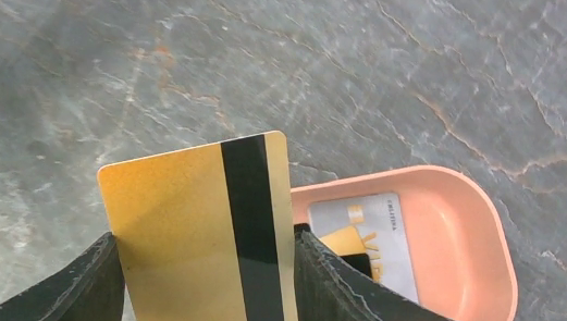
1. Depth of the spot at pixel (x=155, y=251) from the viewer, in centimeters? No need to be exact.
It's about 14 cm away.
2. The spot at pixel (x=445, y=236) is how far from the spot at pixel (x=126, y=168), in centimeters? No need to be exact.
approx 22 cm
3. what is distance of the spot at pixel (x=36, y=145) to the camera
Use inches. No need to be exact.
Roughly 11 in.
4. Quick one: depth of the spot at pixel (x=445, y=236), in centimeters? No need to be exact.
It's 29 cm away.
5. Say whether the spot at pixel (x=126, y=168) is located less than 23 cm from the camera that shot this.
Yes.
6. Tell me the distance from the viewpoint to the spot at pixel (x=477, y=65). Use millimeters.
I'd say 332 mm.
